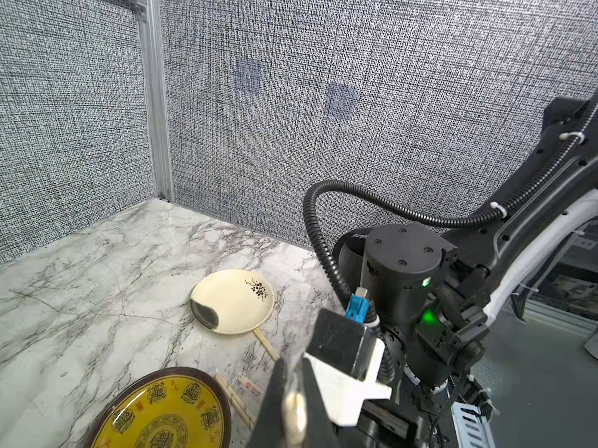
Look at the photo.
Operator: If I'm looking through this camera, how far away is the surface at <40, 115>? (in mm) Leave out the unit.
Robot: 464
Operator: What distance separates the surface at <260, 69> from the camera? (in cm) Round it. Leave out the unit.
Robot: 59
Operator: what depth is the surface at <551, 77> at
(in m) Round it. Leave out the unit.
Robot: 0.47
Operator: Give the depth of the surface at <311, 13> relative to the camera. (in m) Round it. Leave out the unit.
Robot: 0.52
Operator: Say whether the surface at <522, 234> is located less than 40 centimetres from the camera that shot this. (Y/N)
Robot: Y.
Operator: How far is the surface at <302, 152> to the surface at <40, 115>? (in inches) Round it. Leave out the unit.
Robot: 21
